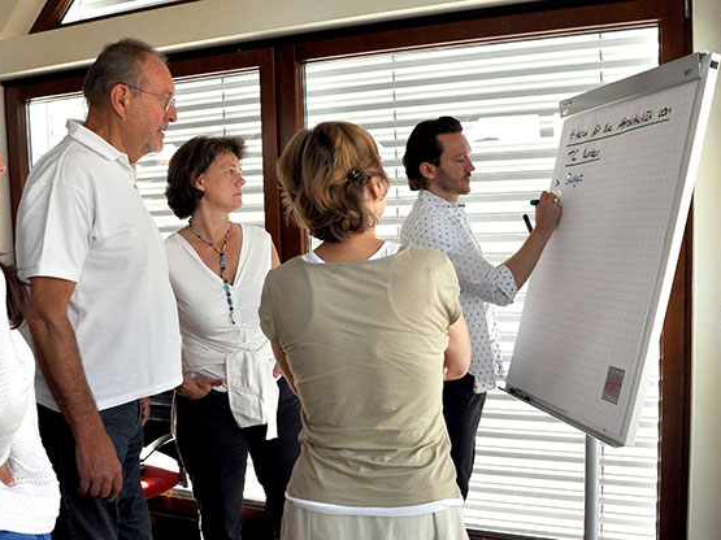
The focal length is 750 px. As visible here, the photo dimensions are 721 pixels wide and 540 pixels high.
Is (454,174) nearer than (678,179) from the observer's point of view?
No

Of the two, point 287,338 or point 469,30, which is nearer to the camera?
point 287,338

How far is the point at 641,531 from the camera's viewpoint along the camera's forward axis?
8.73 feet

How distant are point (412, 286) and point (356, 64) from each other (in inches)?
69.2

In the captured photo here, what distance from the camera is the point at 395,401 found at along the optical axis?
139 centimetres

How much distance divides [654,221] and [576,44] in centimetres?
123

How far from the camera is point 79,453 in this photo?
5.17ft

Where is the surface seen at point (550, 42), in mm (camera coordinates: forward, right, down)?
(2658, 655, -790)

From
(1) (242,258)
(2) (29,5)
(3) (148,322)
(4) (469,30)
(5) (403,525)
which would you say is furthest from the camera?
(2) (29,5)

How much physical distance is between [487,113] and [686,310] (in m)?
0.95

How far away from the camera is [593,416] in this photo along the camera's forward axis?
5.61ft

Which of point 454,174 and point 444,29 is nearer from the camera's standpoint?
point 454,174

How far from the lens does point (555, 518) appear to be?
2.77 meters

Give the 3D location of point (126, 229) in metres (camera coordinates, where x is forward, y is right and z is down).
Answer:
(1.68, -0.53, -0.09)

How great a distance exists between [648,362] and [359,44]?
1758 mm

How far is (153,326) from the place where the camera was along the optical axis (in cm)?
173

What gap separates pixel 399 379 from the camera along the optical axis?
139 cm

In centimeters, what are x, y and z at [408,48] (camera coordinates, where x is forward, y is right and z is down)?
(281, 18, -82)

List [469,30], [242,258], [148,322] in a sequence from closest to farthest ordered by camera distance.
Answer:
[148,322]
[242,258]
[469,30]

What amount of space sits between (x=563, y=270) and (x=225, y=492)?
1123 millimetres

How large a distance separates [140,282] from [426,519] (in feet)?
2.68

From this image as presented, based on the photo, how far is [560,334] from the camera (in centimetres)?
191

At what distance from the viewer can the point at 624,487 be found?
2.68m
